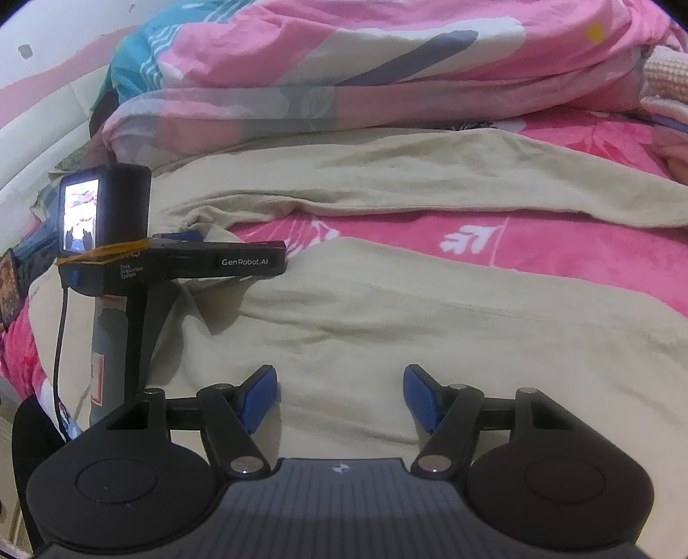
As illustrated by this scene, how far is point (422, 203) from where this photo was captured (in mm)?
271

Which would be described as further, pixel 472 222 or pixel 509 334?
pixel 472 222

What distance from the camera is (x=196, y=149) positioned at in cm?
49.2

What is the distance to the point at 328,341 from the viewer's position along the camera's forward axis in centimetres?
19.3

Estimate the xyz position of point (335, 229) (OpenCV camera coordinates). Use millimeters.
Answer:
(-5, -58, 288)

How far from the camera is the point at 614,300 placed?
154mm

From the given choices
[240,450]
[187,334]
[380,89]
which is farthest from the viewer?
[380,89]

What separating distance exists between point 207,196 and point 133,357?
0.709 feet

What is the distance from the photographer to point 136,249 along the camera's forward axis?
162 millimetres

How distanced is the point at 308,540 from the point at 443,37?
0.44m

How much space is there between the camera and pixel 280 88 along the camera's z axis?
374 mm

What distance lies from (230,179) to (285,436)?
35.7 cm

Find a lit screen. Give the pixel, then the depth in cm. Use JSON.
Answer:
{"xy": [80, 215], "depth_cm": 15.0}

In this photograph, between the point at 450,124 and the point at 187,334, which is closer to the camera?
the point at 187,334

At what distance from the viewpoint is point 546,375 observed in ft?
0.47

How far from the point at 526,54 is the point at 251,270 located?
0.45 m

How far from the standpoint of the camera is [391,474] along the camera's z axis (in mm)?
56

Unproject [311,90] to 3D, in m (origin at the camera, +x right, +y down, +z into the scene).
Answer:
(-0.040, -0.273, 0.369)
